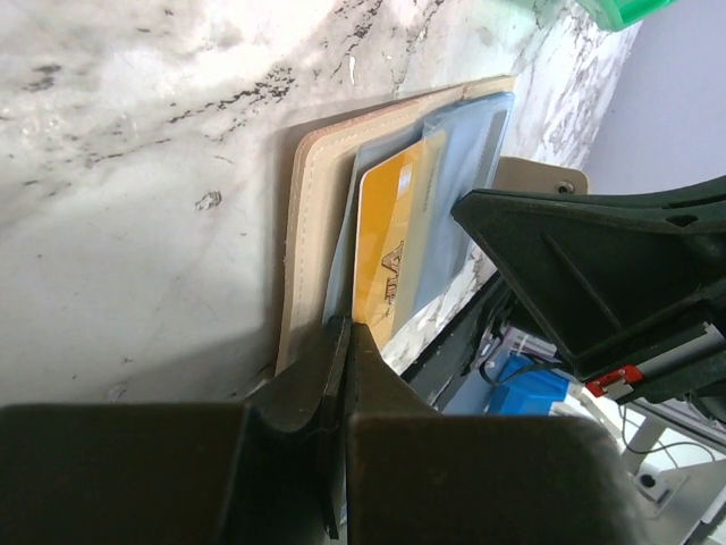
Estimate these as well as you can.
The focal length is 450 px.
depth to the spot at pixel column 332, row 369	4 in
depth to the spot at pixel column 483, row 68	7 in
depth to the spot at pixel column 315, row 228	5 in
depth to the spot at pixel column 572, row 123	17 in
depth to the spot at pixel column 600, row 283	7 in
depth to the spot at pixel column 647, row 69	23 in
